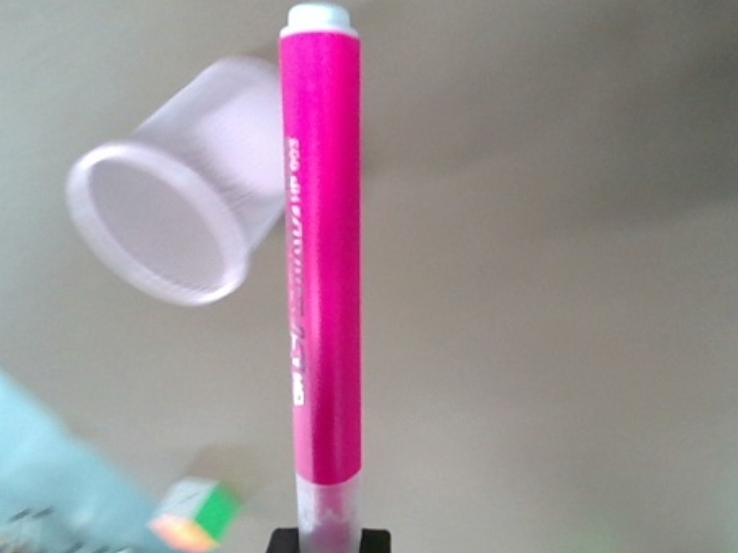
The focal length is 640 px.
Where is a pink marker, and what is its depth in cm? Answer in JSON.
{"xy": [319, 38], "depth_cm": 10.2}
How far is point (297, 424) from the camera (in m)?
0.13
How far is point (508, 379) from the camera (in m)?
0.43
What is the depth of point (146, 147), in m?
0.27
